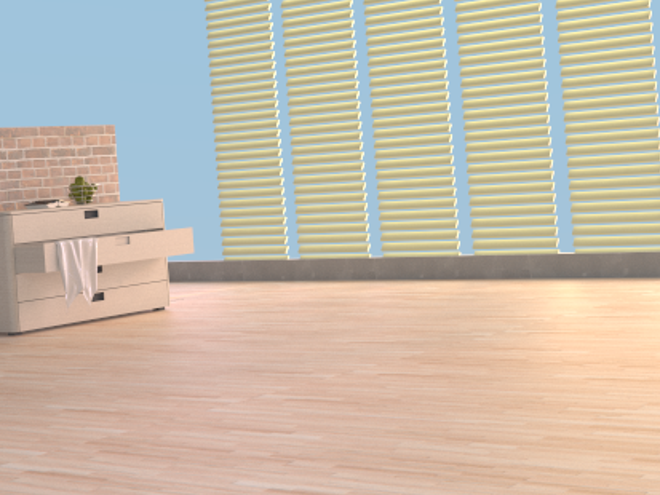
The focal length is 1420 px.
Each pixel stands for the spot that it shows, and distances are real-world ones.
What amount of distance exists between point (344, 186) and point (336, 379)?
14.2ft

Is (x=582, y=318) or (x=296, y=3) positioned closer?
(x=582, y=318)

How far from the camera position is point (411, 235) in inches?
348

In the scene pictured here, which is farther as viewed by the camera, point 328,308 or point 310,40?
point 310,40

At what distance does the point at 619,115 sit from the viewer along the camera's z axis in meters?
8.00

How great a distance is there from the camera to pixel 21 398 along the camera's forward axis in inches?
189

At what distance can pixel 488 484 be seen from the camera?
317 cm

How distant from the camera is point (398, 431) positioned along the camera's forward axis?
384 centimetres

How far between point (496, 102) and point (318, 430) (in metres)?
4.80

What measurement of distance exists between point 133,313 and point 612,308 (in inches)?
102

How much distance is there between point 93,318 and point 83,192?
2.31ft

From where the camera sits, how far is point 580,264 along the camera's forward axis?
8.19 meters

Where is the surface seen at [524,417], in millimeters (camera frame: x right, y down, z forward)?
(522, 458, 3955)

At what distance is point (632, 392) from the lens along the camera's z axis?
428 cm

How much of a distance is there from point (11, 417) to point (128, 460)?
3.01 feet

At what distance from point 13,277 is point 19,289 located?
0.24ft

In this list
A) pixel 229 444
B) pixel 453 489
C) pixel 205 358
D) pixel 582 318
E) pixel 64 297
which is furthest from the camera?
pixel 64 297

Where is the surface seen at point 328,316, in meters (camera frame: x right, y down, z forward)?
(-0.01, 0.33, 6.90)

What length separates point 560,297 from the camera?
7147 millimetres

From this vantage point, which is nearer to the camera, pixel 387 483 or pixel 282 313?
pixel 387 483

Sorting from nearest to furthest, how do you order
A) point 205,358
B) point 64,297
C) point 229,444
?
point 229,444 → point 205,358 → point 64,297

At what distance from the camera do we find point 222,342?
20.0 feet

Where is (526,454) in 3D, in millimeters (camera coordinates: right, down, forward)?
(461, 489, 3473)
